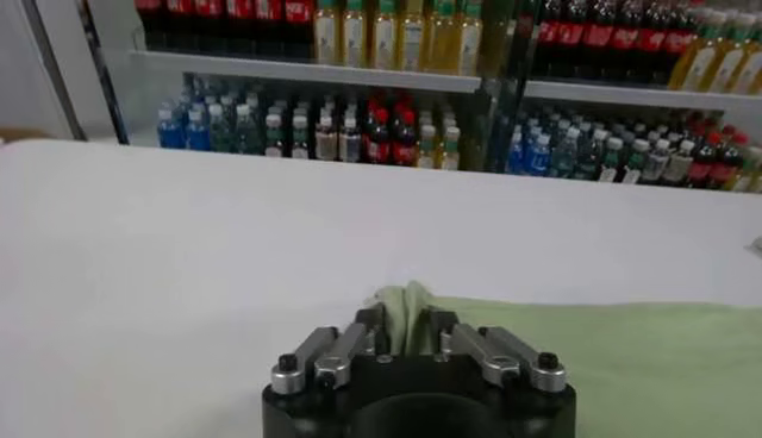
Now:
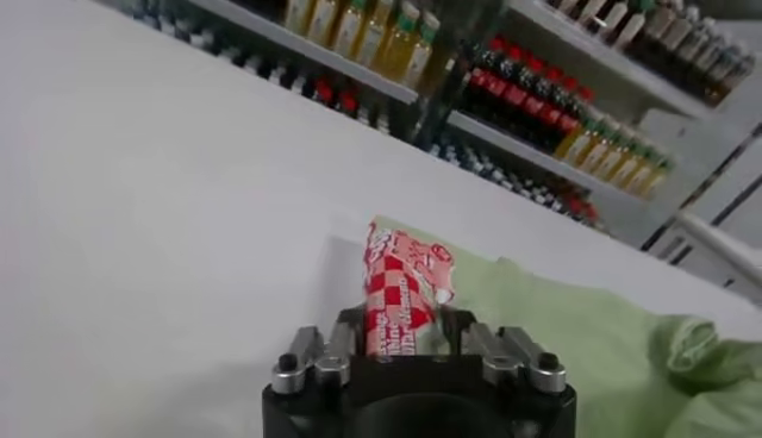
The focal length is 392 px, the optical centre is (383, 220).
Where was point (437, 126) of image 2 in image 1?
[512, 105]
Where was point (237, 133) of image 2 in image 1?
[290, 268]
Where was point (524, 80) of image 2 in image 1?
[605, 13]
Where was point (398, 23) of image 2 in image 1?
[435, 9]
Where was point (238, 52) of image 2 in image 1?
[285, 105]
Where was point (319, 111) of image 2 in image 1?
[382, 177]
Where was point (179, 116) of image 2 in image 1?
[215, 274]
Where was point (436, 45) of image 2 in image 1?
[486, 16]
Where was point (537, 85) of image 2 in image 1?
[624, 11]
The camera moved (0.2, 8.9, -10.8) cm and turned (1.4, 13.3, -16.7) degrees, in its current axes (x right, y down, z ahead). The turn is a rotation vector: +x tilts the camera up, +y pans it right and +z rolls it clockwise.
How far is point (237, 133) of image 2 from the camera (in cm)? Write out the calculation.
Same point in image 1: (290, 268)
Lens distortion: small
With the camera's turn undone = (290, 268) rotated by (-1.4, -13.3, 16.7) degrees = (174, 237)
Shift in y = 237 - 133 = 104 px
Pixels from centre = 237 - 220 = 17 px
Depth = (focal length * move down - pixels from centre * move ahead) / shift = (392 * 8.9 - 17 * (-10.8)) / 104 = (3488.8 - (-183.6)) / 104 = 3672.4 / 104 = 35.3 cm
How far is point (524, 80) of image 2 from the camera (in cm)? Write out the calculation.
Same point in image 1: (605, 13)
Lens distortion: small
With the camera's turn undone = (605, 13) rotated by (-1.4, -13.3, 16.7) degrees = (538, 98)
Shift in y = 98 - 80 = 18 px
Pixels from centre = 98 - 220 = -122 px
Depth = (focal length * move down - pixels from centre * move ahead) / shift = (392 * 8.9 - (-122) * (-10.8)) / 18 = (3488.8 - 1317.6) / 18 = 2171.2 / 18 = 120.6 cm
